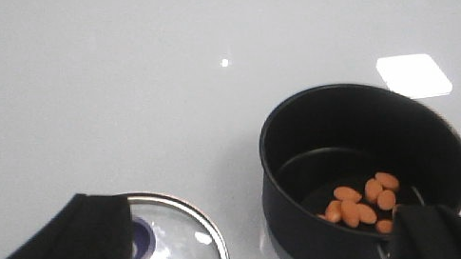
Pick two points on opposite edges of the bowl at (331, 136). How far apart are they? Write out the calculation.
Physical size ~ 17.3 cm
Opposite edges: (278, 242), (425, 105)
Apparent size = sqrt((425 - 278)**2 + (242 - 105)**2) = 201 px
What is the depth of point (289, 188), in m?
0.446
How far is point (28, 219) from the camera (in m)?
0.420
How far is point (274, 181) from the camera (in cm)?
35.1
